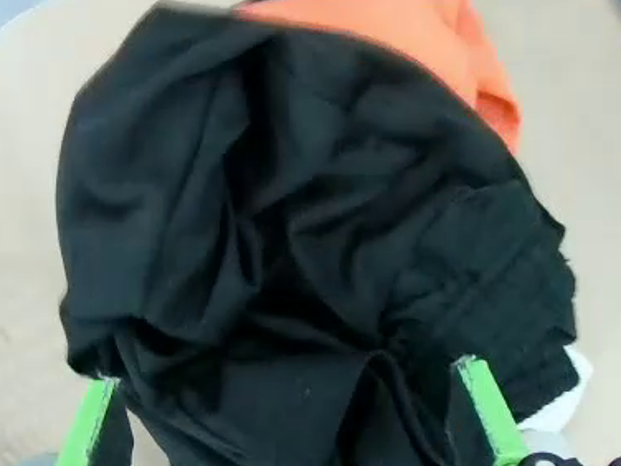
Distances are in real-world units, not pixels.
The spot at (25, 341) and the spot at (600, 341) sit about thirty-seven centimetres from each other.
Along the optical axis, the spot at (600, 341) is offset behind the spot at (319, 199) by fifteen centimetres.
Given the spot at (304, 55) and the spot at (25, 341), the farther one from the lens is the spot at (25, 341).
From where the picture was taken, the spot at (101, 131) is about eighteen centimetres away.
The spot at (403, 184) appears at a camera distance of twenty centimetres.
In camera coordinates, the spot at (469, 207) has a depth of twenty centimetres.
